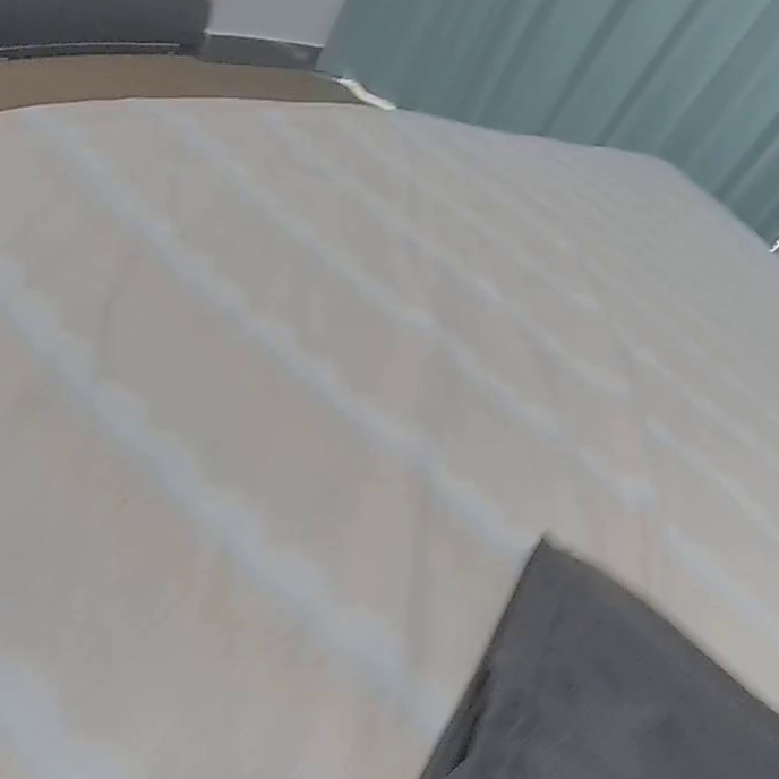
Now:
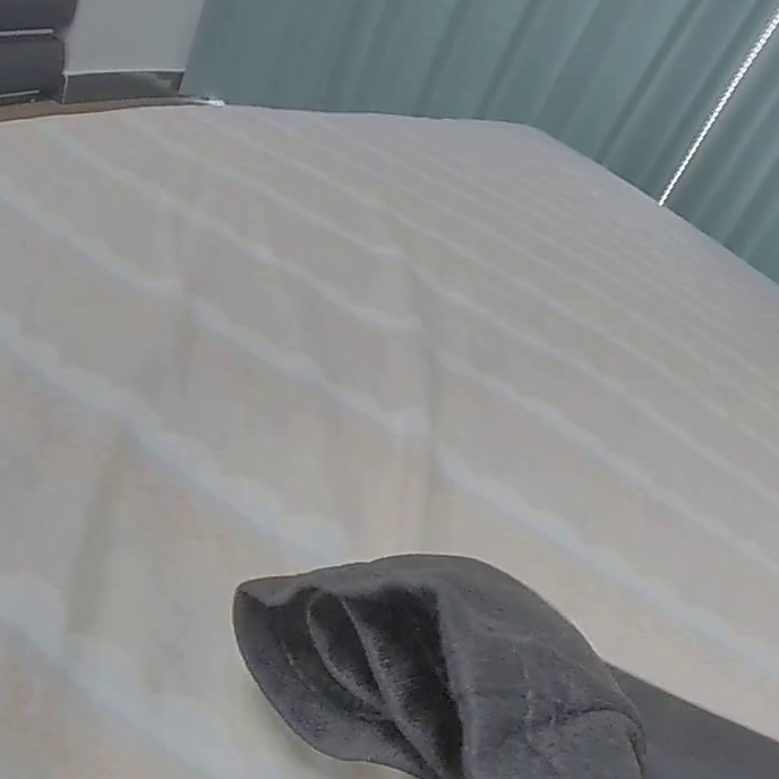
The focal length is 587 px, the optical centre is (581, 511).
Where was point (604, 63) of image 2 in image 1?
[737, 105]
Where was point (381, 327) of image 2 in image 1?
[599, 387]
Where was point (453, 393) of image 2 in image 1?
[662, 461]
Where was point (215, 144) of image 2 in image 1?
[421, 160]
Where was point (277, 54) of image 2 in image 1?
[416, 44]
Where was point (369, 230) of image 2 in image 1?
[569, 277]
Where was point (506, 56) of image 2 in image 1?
[643, 82]
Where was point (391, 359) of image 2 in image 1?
[613, 422]
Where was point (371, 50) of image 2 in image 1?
[510, 55]
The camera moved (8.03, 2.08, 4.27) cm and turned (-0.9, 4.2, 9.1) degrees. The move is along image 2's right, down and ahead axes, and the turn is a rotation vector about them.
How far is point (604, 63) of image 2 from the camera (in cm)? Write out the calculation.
In image 1: (737, 105)
Lens distortion: too large to triangulate
Depth by eye ≈ 129.0 cm
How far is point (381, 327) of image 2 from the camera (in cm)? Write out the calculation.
In image 1: (599, 387)
Lens distortion: too large to triangulate
Depth by eye ≈ 29.6 cm
